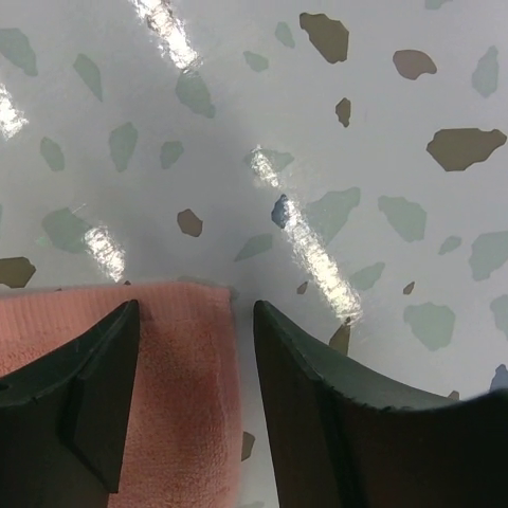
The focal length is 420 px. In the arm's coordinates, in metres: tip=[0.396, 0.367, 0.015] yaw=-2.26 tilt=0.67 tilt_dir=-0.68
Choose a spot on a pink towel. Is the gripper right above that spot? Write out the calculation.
Pink towel: at (184, 433)
Where the gripper would land: (195, 309)
Gap right in the image ≈ -0.003 m
Gap up in the image ≈ -0.049 m
Image right, in the arm's axes = (cos(yaw), sin(yaw)) = (cos(-2.26), sin(-2.26)) = (-0.636, -0.772)
Image up, in the arm's axes = (-sin(yaw), cos(yaw)) = (0.772, -0.636)
Move = gap right · image right + gap up · image up = -0.003 · (-0.636, -0.772) + (-0.049) · (0.772, -0.636) = (-0.036, 0.033) m
New position = tip + move = (0.396, 0.367) + (-0.036, 0.033) = (0.360, 0.400) m
Length of the move = √((-0.036)² + 0.033²) = 0.049 m
Lined up (within 0.02 m)? 0.049 ≥ 0.02, so no
